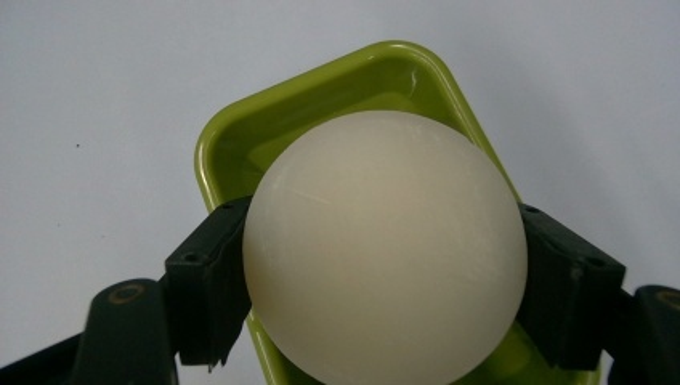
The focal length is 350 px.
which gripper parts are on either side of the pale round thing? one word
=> Fingers
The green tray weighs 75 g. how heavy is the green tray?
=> About 75 g
Estimate how far from the lens the spot at (453, 247) is. Spell it out.
=> seven centimetres
camera to the cream round soap at (385, 247) distance pls
Spell it out.
=> seven centimetres
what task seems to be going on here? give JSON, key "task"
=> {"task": "picking up or placing a pale ball at a green tray"}
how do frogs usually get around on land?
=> Frogs usually get around on land by hopping.
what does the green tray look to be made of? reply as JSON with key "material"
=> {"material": "plastic"}
I'd like the distance from the camera to the spot at (234, 228). Spell it out.
=> eight centimetres
